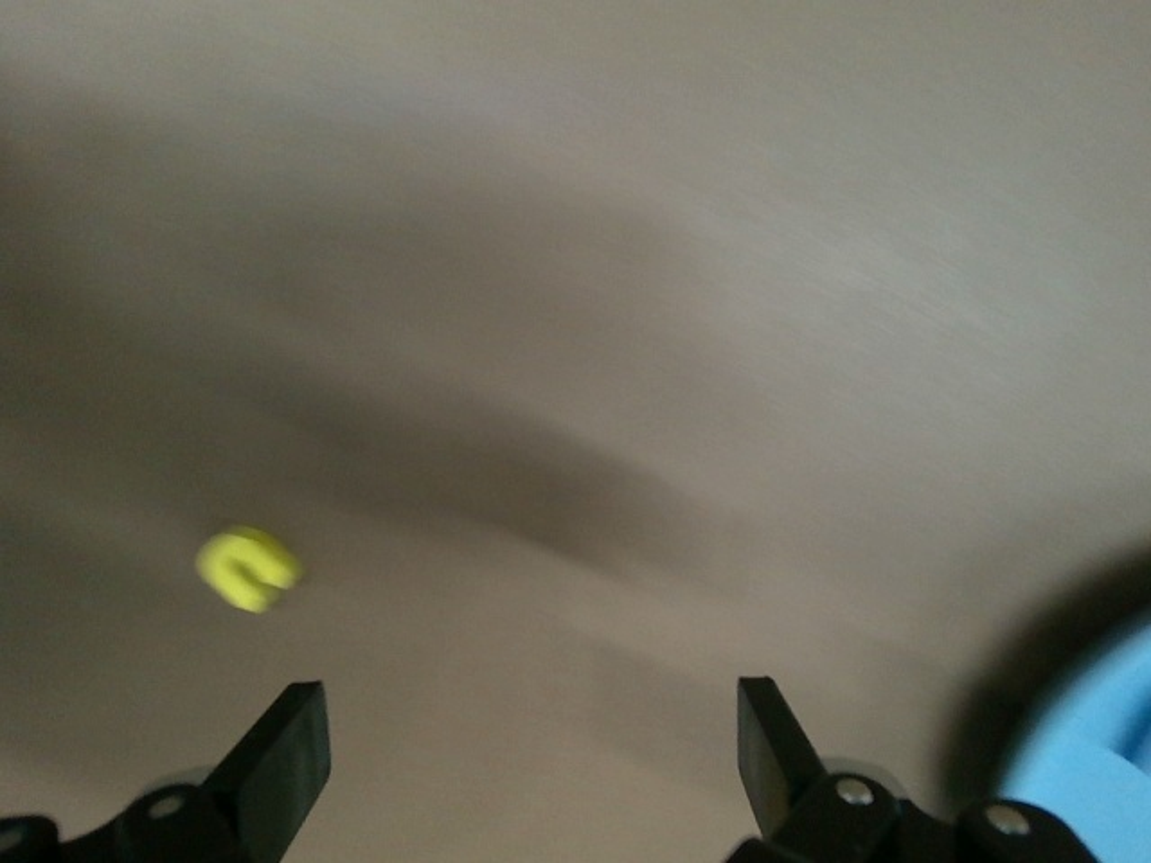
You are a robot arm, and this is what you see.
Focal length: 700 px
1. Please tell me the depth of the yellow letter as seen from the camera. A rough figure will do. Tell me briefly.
The yellow letter is at a depth of 23 cm.
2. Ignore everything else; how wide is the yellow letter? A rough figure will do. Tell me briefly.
To grasp the yellow letter, the gripper must open about 3 cm.
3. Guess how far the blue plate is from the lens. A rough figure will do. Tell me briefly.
From the viewpoint of this photo, the blue plate is 22 cm away.
